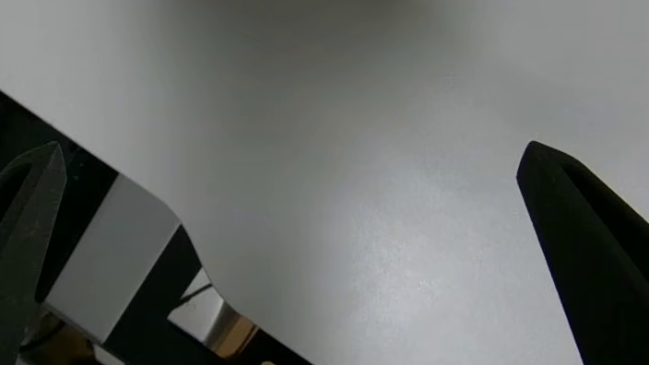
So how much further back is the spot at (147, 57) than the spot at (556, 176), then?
My estimate is 0.146m.
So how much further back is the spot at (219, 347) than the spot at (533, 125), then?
My estimate is 0.131m.
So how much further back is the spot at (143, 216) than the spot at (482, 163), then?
My estimate is 0.096m.
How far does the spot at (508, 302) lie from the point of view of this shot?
Approximately 0.288m.
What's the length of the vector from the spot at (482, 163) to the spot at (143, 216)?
Roughly 0.210m in a straight line.
